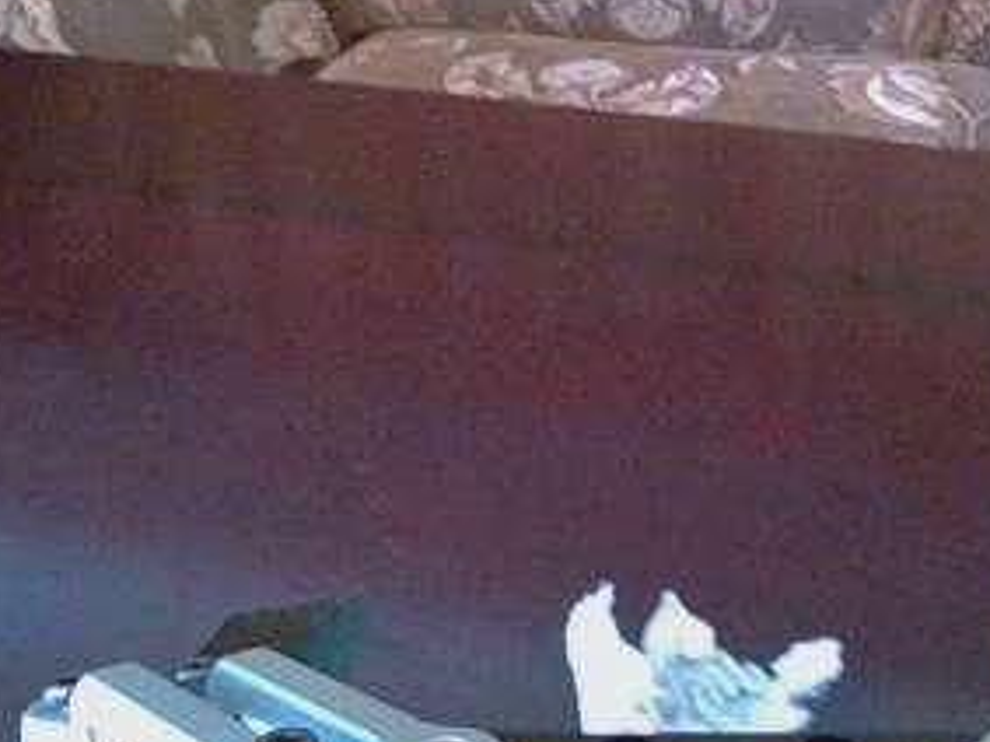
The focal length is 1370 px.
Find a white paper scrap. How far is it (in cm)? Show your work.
Position in the image: (694, 666)
Edge pixels: (568, 661), (844, 661)
Span in the image = 844 - 568 = 276 px
True span ~ 5.1 cm
Distance from the camera = focal length * true span / span in the image = 1370 * 5.1 / 276 = 25.3 cm
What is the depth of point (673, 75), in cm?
128.8
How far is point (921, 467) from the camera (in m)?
0.299
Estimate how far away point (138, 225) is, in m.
0.384
